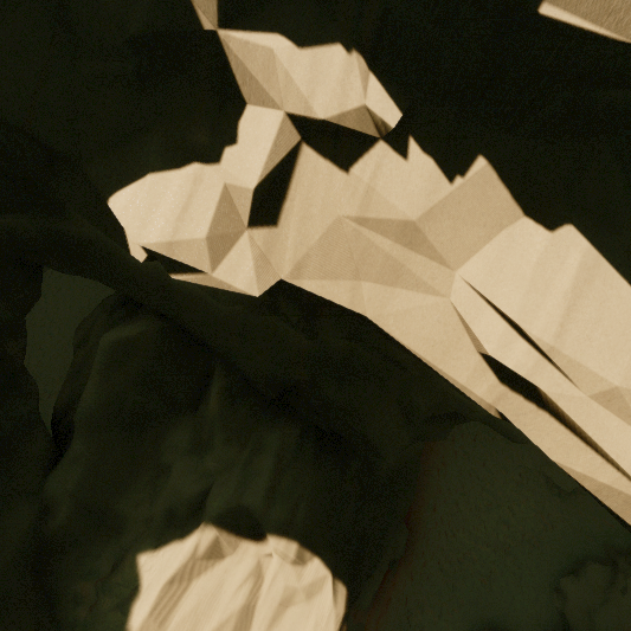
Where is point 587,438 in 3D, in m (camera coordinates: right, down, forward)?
(3.31, 1.48, 4.46)

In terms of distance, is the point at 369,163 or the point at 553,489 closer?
the point at 369,163

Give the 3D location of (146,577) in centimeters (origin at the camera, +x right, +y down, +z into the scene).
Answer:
(-394, 612, 943)

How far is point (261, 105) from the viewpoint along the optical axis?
4.38 meters

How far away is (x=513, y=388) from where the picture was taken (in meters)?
4.76

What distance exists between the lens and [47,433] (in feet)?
32.4

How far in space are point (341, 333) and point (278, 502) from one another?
622 centimetres

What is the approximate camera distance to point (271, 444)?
10772mm

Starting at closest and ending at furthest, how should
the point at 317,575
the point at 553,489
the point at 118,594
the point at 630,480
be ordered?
the point at 630,480, the point at 118,594, the point at 317,575, the point at 553,489

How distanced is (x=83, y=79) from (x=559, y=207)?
587 centimetres

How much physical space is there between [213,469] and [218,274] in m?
7.20

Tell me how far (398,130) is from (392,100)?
326 millimetres

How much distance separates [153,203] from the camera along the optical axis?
4.55m

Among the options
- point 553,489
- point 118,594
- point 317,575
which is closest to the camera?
point 118,594

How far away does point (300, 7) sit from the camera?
400cm

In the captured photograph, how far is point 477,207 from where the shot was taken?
4265mm

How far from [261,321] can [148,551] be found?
20.1 feet

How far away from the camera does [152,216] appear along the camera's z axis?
454cm

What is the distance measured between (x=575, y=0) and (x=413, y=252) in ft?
8.65

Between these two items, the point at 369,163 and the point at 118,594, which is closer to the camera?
the point at 369,163

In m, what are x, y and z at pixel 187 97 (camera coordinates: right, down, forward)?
(-1.52, -2.63, 4.55)

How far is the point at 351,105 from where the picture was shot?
160 inches
